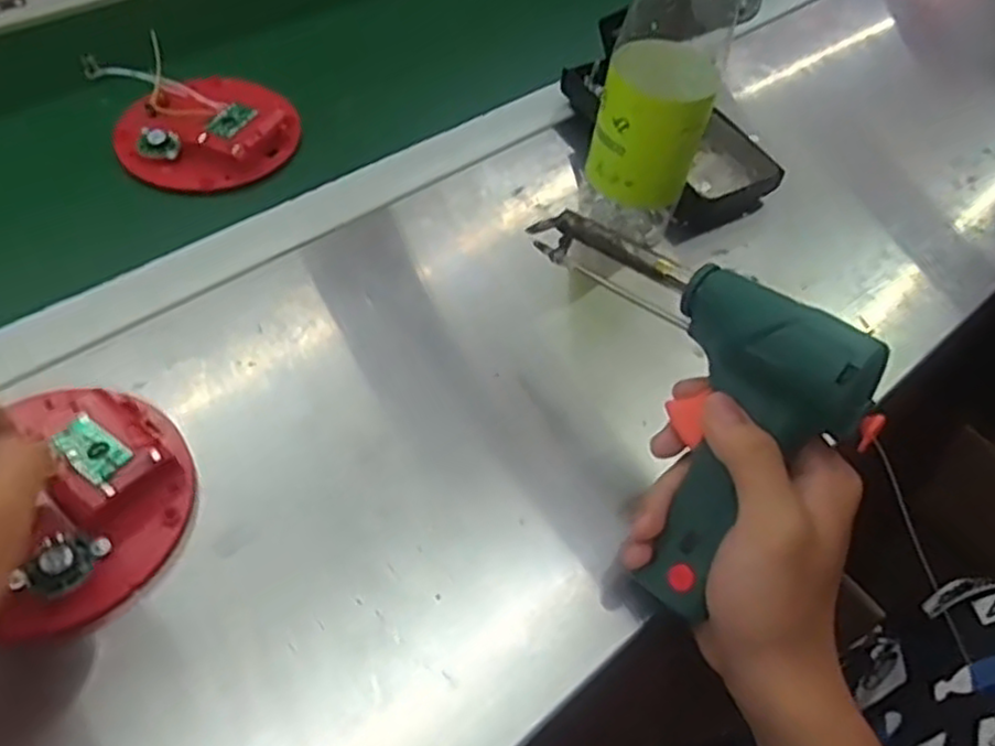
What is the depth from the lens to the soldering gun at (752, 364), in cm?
35.7
